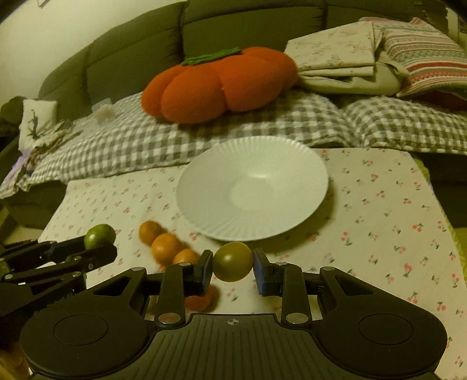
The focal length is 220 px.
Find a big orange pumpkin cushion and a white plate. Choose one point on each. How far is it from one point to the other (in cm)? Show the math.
Big orange pumpkin cushion: pixel (188, 94), depth ≈ 35.0 cm
White plate: pixel (247, 189), depth ≈ 33.2 cm
Offset across the image ≈ 20.0 cm
Depth offset = 35.0 − 33.2 = 1.8 cm
Straight-line distance = √(offset across the image² + depth offset²) = √(20.0² + 1.8²) = 20.1 cm
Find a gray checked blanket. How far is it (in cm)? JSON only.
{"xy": [135, 141], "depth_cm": 43.7}
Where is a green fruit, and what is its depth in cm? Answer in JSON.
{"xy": [101, 235], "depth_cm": 16.7}
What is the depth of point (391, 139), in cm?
31.5
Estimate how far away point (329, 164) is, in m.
0.326
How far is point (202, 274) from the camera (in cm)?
10.1
